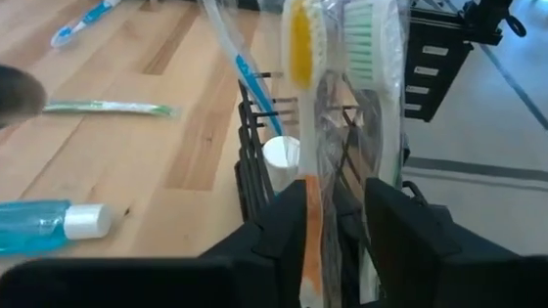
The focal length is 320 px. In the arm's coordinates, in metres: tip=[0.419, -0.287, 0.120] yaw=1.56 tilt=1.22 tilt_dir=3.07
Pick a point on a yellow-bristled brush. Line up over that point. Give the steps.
Yellow-bristled brush: pixel (302, 13)
Going straight down, the gripper lands: below the picture
Offset right in the picture ≈ -0.020 m
Offset up in the picture ≈ 0.019 m
Picture right, in the arm's axes = (cos(yaw), sin(yaw)) = (cos(1.56), sin(1.56)) = (0.011, 1.000)
Picture up, in the arm's axes = (-sin(yaw), cos(yaw)) = (-1.000, 0.011)
Move = offset right * picture right + offset up * picture up = -0.020 * (0.011, 1.000) + 0.019 * (-1.000, 0.011) = (-0.019, -0.020) m
Target = tip + move = (0.419, -0.287) + (-0.019, -0.020) = (0.400, -0.307) m
Length of the move = sqrt((-0.019)^2 + (-0.020)^2) = 0.028 m
Lined up to begin with (within 0.02 m)? 0.028 >= 0.02, so no
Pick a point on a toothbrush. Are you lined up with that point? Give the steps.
Toothbrush: pixel (66, 34)
Going straight down, the gripper lands: below the picture
Offset right in the picture ≈ -0.283 m
Offset up in the picture ≈ 0.288 m
Picture right, in the arm's axes = (cos(yaw), sin(yaw)) = (cos(1.56), sin(1.56)) = (0.011, 1.000)
Picture up, in the arm's axes = (-sin(yaw), cos(yaw)) = (-1.000, 0.011)
Move = offset right * picture right + offset up * picture up = -0.283 * (0.011, 1.000) + 0.288 * (-1.000, 0.011) = (-0.291, -0.280) m
Target = tip + move = (0.419, -0.287) + (-0.291, -0.280) = (0.128, -0.567) m
Length of the move = sqrt((-0.291)^2 + (-0.280)^2) = 0.404 m
Lined up (within 0.02 m)? 0.404 >= 0.02, so no
